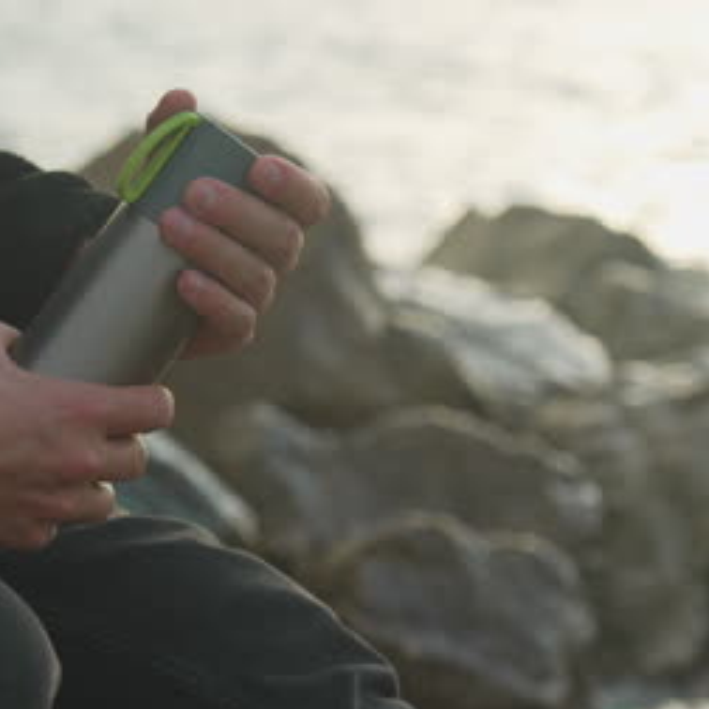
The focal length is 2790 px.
The thermos at [133, 265] is approximately 0.06 m in width.
The overall length of the thermos lid at [181, 161] works out to 0.06 m.
distance from the thermos lid at [181, 161] to the rock at [398, 479] is roughly 3.19 m
The rock at [398, 479] and the thermos lid at [181, 161] differ in depth, and the closer of them is the thermos lid.
